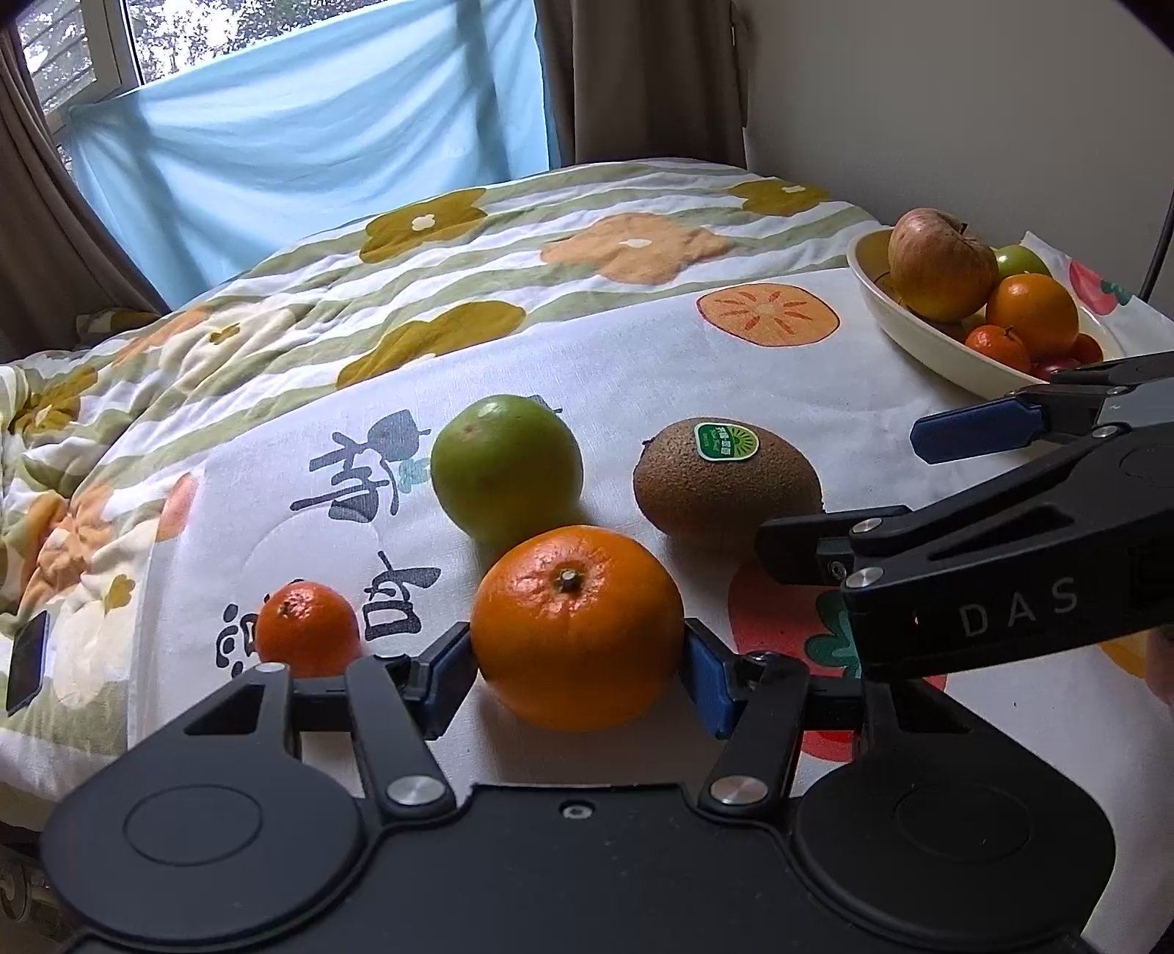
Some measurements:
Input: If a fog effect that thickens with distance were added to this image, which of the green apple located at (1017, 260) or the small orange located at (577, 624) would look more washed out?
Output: the green apple
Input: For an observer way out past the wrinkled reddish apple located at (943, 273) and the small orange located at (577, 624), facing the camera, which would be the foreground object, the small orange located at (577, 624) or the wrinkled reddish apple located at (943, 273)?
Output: the wrinkled reddish apple
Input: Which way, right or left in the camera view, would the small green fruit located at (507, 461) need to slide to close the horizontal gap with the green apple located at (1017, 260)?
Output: right
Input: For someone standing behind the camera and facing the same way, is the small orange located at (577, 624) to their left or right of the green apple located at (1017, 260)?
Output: left
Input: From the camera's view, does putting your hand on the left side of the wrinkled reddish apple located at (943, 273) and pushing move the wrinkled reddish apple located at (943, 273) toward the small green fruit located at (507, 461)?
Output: no
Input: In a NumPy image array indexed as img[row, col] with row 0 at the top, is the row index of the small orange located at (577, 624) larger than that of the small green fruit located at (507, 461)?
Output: yes
